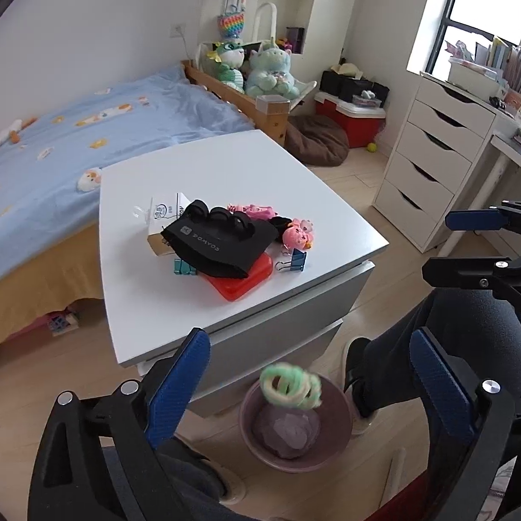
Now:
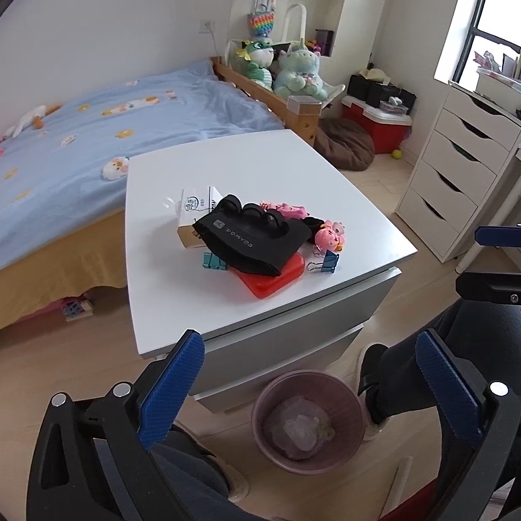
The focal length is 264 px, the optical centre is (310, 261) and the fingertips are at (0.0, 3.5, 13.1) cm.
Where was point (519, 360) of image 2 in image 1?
[502, 347]
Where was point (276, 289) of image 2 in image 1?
[245, 291]
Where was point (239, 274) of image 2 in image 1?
[209, 278]
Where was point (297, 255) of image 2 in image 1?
[265, 256]
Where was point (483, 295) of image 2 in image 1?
[453, 282]
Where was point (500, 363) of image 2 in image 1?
[485, 353]
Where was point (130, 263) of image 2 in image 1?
[105, 275]
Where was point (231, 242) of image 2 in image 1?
[198, 248]
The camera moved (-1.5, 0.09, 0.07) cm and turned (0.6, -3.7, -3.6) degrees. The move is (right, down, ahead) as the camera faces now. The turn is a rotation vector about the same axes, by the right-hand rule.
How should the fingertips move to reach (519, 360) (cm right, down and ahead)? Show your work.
Match in image 1: (502, 347)
Lens distortion: too large to triangulate
Depth ≈ 20.2 cm
Right of the camera ≈ 22.5 cm
Down from the camera ≈ 10.6 cm
From the fingertips = (right, down, depth) − fingertips = (22.5, 10.6, 20.2) − (0.0, 3.5, 13.1) = (22.5, 7.1, 7.1) cm
Between the fingers? no
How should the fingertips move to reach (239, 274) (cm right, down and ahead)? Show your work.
Match in image 1: (209, 278)
Lens distortion: too large to triangulate
Depth ≈ 24.6 cm
Right of the camera = (x − centre x) × depth / focal length = (239 − 310) × 24.6 / 264 = -6.6 cm
Down from the camera = (y − centre y) × depth / focal length = (274 − 261) × 24.6 / 264 = 1.2 cm
From the fingertips = (right, down, depth) − fingertips = (-6.6, 1.2, 24.6) − (0.0, 3.5, 13.1) = (-6.6, -2.3, 11.5) cm
Between the fingers? no
